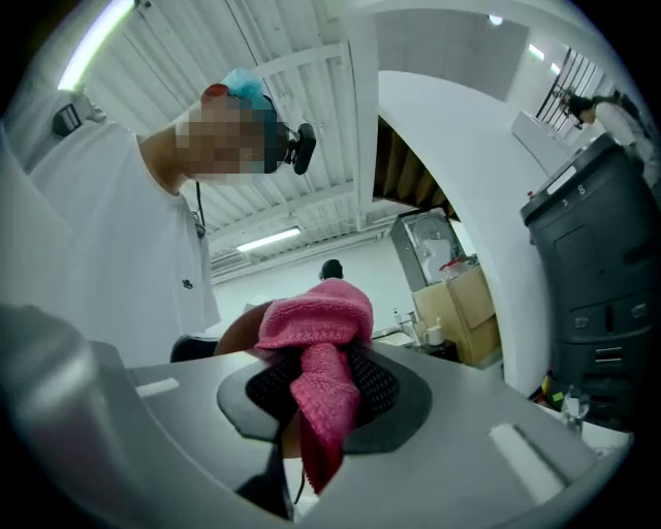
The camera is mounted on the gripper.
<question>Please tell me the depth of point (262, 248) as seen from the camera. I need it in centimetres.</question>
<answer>Maybe 342.1 centimetres.</answer>
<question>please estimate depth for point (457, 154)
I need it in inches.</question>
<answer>27.1 inches or so.</answer>
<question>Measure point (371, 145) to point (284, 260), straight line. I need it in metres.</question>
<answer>2.896 metres or so.</answer>
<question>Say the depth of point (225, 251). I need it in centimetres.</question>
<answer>The depth is 314.8 centimetres.</answer>
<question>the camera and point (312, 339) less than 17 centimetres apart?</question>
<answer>Yes</answer>
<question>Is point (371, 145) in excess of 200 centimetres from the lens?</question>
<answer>No</answer>
